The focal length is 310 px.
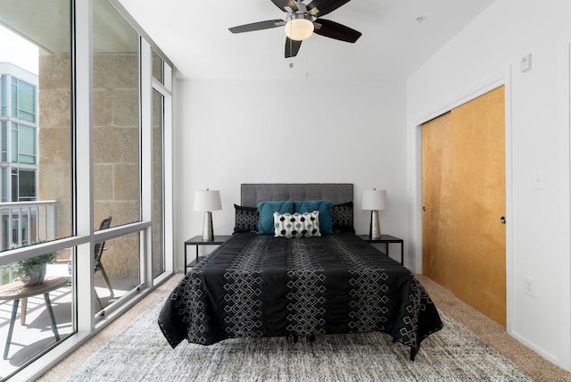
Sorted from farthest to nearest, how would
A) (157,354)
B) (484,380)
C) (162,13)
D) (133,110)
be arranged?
(133,110)
(162,13)
(157,354)
(484,380)

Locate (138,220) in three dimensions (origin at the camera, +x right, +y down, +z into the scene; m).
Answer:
(-1.60, 0.32, 3.35)

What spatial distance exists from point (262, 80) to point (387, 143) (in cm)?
194

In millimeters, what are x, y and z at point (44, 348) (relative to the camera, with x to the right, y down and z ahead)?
(-1639, 1069, 2078)

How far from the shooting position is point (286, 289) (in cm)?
204

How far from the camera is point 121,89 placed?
3.04m

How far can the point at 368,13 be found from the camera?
266 cm

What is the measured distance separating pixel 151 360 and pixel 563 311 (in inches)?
105

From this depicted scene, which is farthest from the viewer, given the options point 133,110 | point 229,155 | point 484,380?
point 229,155

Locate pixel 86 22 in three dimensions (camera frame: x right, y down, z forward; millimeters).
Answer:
(-1509, -1278, 2326)

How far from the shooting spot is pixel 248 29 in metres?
2.40

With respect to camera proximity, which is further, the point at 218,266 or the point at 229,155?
the point at 229,155

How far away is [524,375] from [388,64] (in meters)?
3.27

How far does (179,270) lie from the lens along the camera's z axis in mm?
4211

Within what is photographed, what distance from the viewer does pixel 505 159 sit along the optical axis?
7.89 feet

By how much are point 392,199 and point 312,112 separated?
1653 mm

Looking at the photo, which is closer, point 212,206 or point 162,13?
point 162,13

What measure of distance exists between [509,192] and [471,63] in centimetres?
128

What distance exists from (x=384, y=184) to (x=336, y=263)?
2.35 meters

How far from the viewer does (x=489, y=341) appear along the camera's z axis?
227cm

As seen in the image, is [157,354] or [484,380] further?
[157,354]

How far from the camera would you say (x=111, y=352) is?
2.14 meters

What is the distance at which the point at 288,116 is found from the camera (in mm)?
4242
